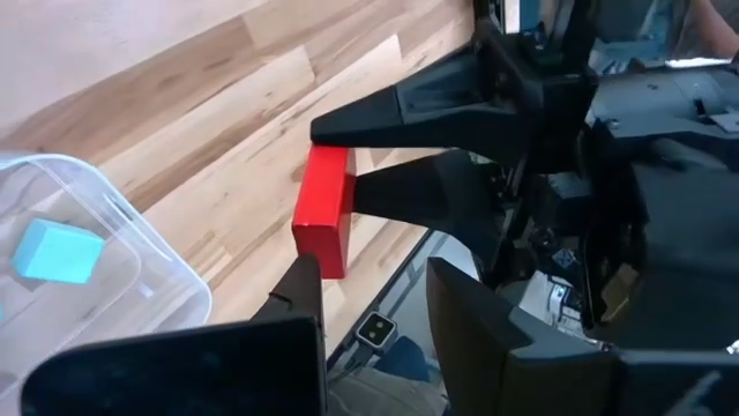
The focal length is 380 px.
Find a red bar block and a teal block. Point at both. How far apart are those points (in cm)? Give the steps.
Red bar block: pixel (321, 218), depth ≈ 12.5 cm
Teal block: pixel (60, 247), depth ≈ 21.5 cm
Difference in the image plane ≈ 16.5 cm
Depth difference = 21.5 - 12.5 = 9.0 cm
Total distance = √(difference in the image plane² + depth difference²) = √(16.5² + 9.0²) = 18.8 cm
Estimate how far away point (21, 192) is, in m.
0.219
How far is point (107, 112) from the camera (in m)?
0.242
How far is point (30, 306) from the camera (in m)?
0.236
